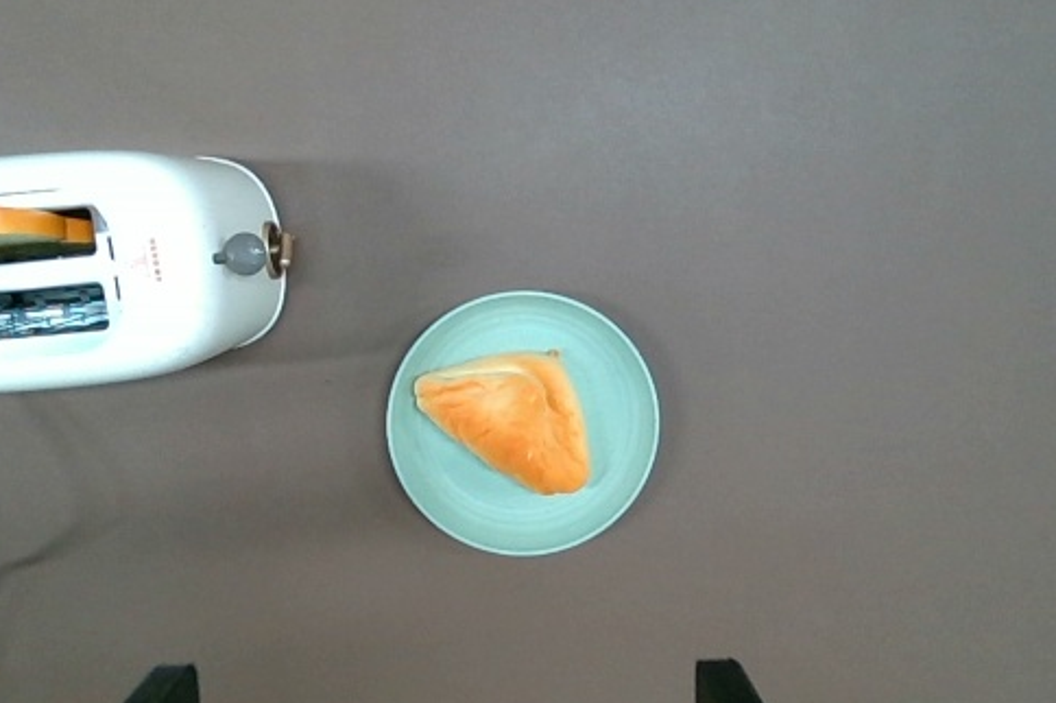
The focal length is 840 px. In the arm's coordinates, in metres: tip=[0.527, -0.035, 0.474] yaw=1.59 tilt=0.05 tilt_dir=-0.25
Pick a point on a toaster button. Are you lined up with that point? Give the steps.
Toaster button: pixel (243, 254)
Going straight down, the gripper lands at: (507, 326)
Gap right in the image: about -0.146 m
Gap up in the image: about 0.062 m
Image right, in the arm's axes = (cos(yaw), sin(yaw)) = (cos(1.59), sin(1.59)) = (-0.019, 1.000)
Image up, in the arm's axes = (-sin(yaw), cos(yaw)) = (-1.000, -0.019)
Move = gap right * image right + gap up * image up = -0.146 * (-0.019, 1.000) + 0.062 * (-1.000, -0.019) = (-0.059, -0.147) m
New position = tip + move = (0.527, -0.035) + (-0.059, -0.147) = (0.468, -0.182) m
Length of the move = sqrt((-0.059)^2 + (-0.147)^2) = 0.158 m
Lined up (within 0.02 m)? 0.158 >= 0.02, so no
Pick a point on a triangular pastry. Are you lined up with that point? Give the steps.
Triangular pastry: pixel (505, 424)
Going straight down, the gripper lands at: (507, 326)
Gap right in the image: about -0.002 m
Gap up in the image: about -0.064 m
Image right, in the arm's axes = (cos(yaw), sin(yaw)) = (cos(1.59), sin(1.59)) = (-0.019, 1.000)
Image up, in the arm's axes = (-sin(yaw), cos(yaw)) = (-1.000, -0.019)
Move = gap right * image right + gap up * image up = -0.002 * (-0.019, 1.000) + (-0.064) * (-1.000, -0.019) = (0.064, -0.001) m
New position = tip + move = (0.527, -0.035) + (0.064, -0.001) = (0.591, -0.036) m
Length of the move = sqrt(0.064^2 + (-0.001)^2) = 0.064 m
Lined up (within 0.02 m)? 0.064 >= 0.02, so no
